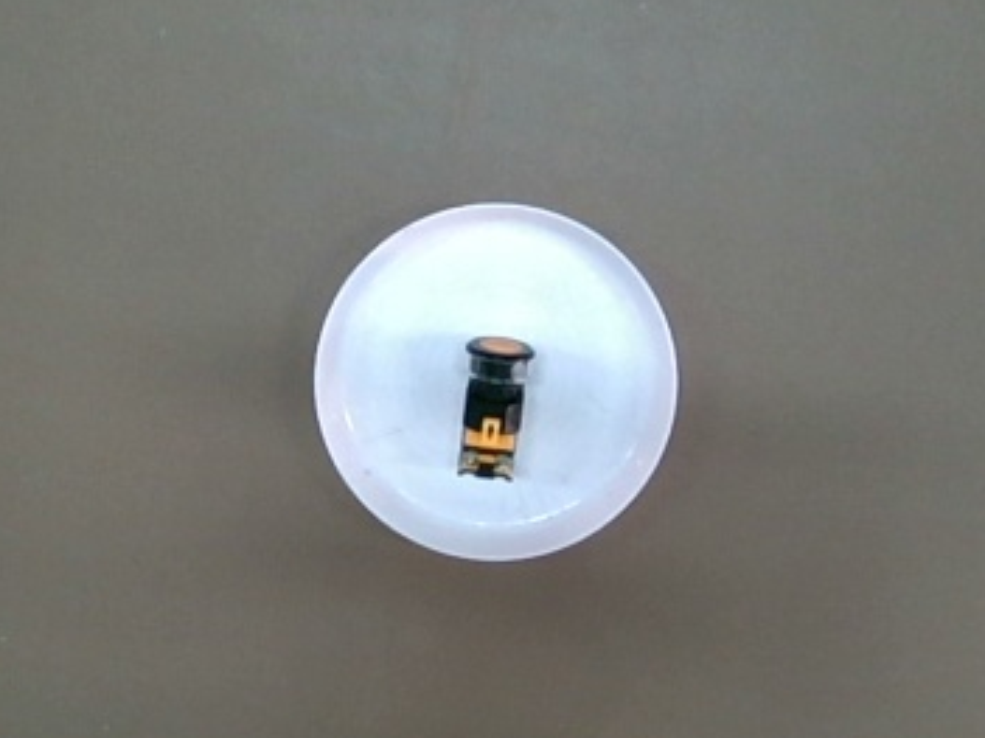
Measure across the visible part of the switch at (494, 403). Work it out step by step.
Physical size ≈ 7.1 cm
Edge pixels: (489, 478), (500, 338)
Size in the image = √((500 - 489)² + (478 - 338)²) = 140 px
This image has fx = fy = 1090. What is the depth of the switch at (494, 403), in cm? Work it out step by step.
Distance = focal length · physical size / size in the image = 1090 · 7.1 / 140 = 55.3 cm
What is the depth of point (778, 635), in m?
0.58
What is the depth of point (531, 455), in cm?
57.1
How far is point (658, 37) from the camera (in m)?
0.53
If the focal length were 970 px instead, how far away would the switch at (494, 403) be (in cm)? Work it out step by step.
Distance = focal length · physical size / size in the image = 970 · 7.1 / 140 = 49.2 cm
